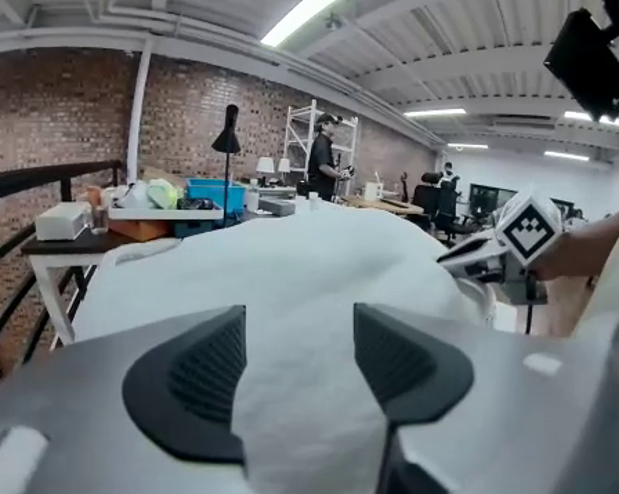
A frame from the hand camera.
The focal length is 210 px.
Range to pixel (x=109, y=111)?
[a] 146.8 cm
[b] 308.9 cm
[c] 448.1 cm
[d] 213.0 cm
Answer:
a
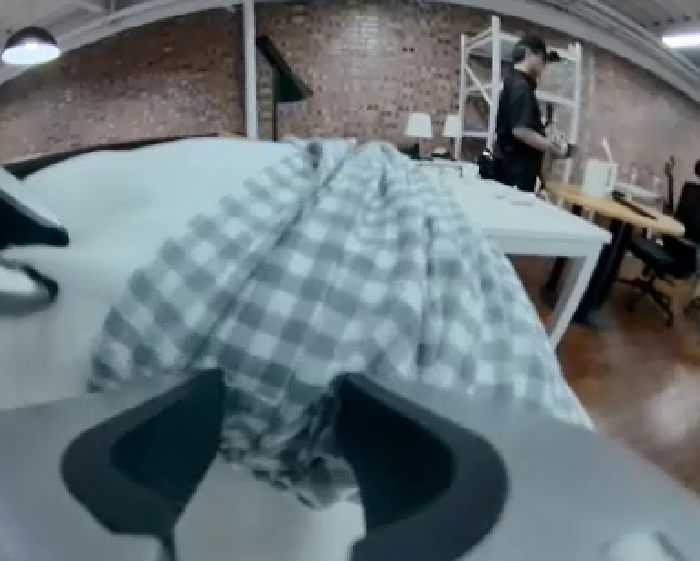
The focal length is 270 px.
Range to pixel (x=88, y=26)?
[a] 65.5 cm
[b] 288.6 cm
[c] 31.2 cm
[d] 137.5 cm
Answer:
d
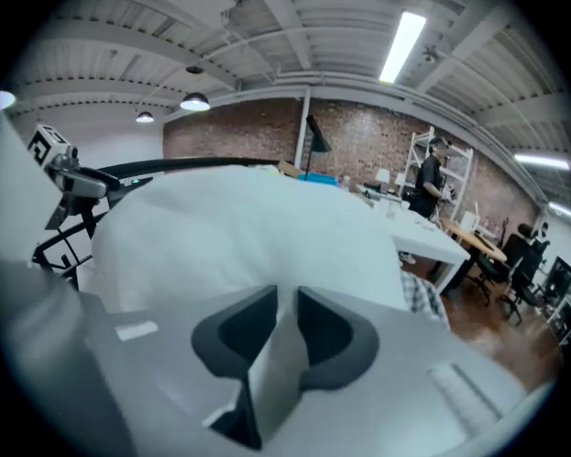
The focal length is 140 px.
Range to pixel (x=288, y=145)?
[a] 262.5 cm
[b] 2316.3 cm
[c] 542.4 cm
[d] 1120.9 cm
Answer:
a
